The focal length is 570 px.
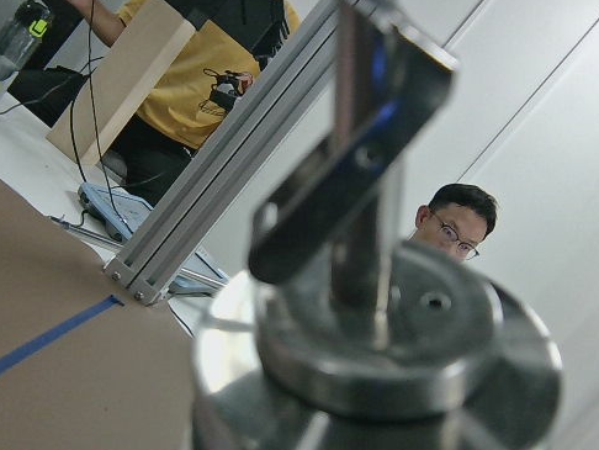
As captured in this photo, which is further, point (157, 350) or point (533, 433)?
point (157, 350)

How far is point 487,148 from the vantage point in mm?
2514

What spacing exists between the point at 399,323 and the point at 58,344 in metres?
0.393

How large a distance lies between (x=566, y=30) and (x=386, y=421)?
8.965 feet

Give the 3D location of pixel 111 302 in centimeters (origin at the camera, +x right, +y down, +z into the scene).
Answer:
(-19.2, 7.9, 57.9)

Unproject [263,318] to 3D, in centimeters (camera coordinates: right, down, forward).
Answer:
(-0.9, 2.4, 14.7)

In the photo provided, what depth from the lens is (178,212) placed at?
60.3cm

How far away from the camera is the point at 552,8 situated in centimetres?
245.6

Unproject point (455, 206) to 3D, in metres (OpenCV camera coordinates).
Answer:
(0.423, -0.050, 1.556)

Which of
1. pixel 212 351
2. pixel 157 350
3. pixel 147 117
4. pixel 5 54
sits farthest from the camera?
pixel 147 117

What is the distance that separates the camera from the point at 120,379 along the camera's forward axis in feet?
1.573

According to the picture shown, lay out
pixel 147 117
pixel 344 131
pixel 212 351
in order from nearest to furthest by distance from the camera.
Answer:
pixel 344 131 < pixel 212 351 < pixel 147 117

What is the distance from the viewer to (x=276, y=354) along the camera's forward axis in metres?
0.139

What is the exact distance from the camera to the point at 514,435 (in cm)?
13.0

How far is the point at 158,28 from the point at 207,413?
1.224 m

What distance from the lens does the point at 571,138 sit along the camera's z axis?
2.495m

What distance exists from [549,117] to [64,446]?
8.304 ft

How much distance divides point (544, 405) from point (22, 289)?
0.464 m

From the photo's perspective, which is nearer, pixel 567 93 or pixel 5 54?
pixel 5 54

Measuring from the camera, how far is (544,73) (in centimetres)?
248.0

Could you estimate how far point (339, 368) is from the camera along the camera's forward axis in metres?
0.130

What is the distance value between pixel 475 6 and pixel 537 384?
2616 millimetres

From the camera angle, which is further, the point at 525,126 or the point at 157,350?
the point at 525,126
